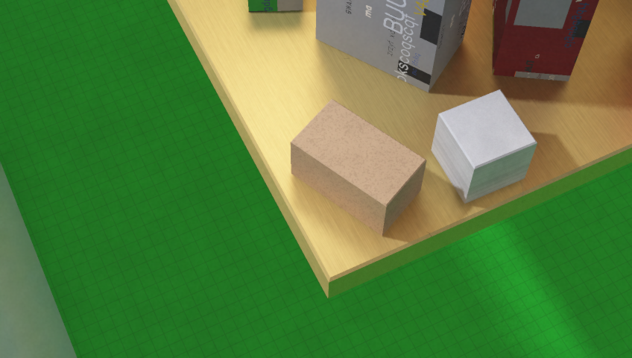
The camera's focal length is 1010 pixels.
Depth to the cube at (483,145), please. No need to be exact. Reply in plain English. Answer: As far as I can tell, the cube at (483,145) is 652 mm from the camera.
Need to know how long the box at (357,166) is before moving on. No need to be exact. Reply in plain English. Answer: Physically, the box at (357,166) is about 86 mm in length.
Jaw opening for the cube at (483,145)? No need to be exact. Reply in plain English. Answer: From the image, the width of the cube at (483,145) is estimated at 65 mm.
